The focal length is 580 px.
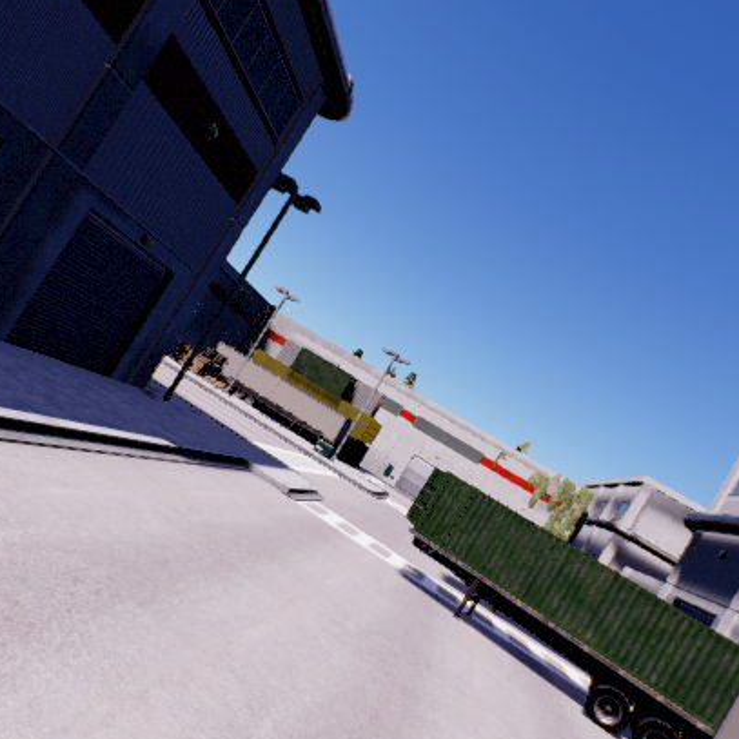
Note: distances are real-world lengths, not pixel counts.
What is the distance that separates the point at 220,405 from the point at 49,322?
21477 millimetres

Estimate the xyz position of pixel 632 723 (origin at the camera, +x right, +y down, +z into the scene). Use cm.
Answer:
(736, 996, 1554)

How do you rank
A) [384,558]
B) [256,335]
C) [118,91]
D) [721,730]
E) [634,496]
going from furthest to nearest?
1. [256,335]
2. [634,496]
3. [384,558]
4. [118,91]
5. [721,730]

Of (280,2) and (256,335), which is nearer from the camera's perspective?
(280,2)

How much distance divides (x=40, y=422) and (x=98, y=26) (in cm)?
970

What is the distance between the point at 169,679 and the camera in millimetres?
5648

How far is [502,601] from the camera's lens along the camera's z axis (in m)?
16.6

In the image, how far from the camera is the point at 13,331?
16560 mm

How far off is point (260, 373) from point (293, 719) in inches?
2043

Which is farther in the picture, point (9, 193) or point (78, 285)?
point (78, 285)

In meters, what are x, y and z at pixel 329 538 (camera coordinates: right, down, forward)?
(-1.24, 5.20, 17.29)

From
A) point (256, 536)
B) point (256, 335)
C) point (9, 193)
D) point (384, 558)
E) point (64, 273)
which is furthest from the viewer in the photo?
point (256, 335)

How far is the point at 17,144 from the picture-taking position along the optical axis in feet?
45.3

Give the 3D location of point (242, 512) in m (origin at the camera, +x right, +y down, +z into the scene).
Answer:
(-3.16, 3.60, 14.06)

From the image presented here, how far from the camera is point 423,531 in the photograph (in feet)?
58.6

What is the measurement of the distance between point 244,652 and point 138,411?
39.3ft

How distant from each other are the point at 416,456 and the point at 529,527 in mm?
52193

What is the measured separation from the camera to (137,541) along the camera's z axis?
8.58 metres

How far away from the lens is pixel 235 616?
802cm

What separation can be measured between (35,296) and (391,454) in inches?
2160

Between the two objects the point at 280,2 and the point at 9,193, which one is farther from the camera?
the point at 280,2

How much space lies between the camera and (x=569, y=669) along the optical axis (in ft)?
64.5

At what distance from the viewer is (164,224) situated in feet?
64.0
